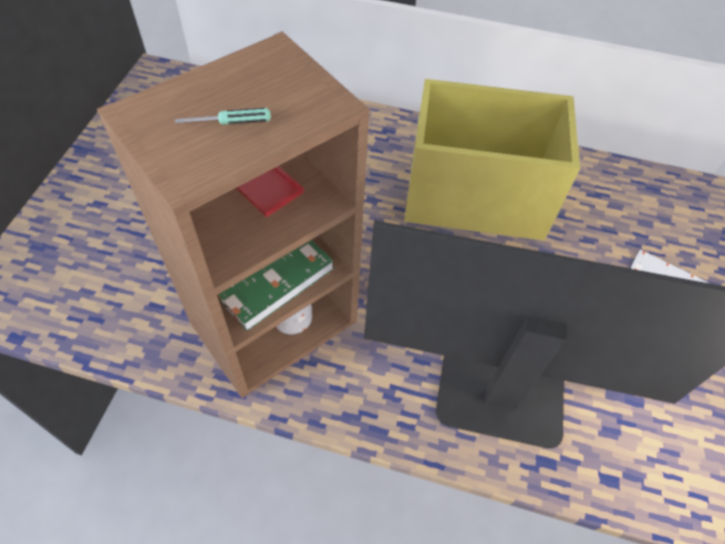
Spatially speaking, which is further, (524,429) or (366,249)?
(366,249)

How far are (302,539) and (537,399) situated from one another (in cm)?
93.7

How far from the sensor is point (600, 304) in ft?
2.519

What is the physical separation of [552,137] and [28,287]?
1.111 metres

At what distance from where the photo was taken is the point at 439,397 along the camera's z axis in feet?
3.411

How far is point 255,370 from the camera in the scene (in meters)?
1.048

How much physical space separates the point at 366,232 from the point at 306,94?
0.568 m

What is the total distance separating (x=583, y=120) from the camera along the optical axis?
1633 mm

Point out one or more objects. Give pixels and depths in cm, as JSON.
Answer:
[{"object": "monitor", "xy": [537, 315], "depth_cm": 82.1}, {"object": "screwdriver", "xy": [234, 116], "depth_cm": 65.4}, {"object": "tray", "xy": [270, 191], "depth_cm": 83.2}]

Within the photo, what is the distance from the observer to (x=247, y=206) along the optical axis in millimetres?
818

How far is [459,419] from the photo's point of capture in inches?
40.12

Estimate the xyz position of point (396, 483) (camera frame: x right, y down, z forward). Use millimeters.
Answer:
(102, 627, 1749)

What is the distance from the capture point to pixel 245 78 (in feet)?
2.332

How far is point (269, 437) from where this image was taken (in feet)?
5.936

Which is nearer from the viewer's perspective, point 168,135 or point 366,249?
point 168,135

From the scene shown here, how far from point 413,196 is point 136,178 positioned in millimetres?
623

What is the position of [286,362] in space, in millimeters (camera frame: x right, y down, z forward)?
(-138, 164, 1059)

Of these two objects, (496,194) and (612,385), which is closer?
(612,385)
